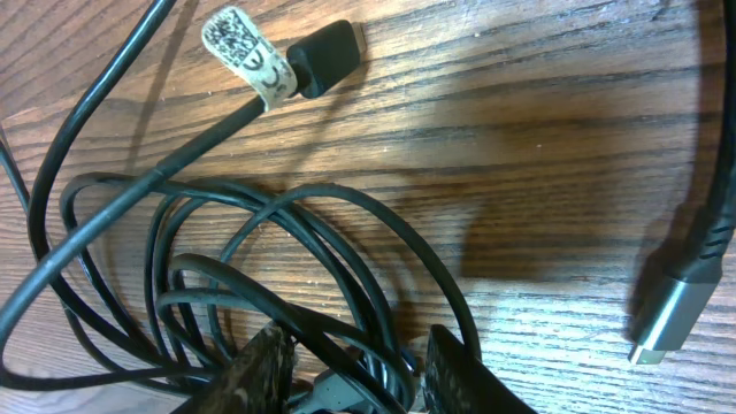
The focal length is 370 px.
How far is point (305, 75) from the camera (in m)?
0.086
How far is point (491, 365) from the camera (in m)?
0.116
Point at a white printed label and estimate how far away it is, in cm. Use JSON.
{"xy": [236, 40], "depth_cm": 7.5}
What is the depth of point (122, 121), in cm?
15.5
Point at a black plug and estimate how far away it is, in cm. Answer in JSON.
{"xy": [328, 54], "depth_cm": 9.0}
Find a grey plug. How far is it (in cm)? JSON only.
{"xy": [679, 305], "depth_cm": 8.7}
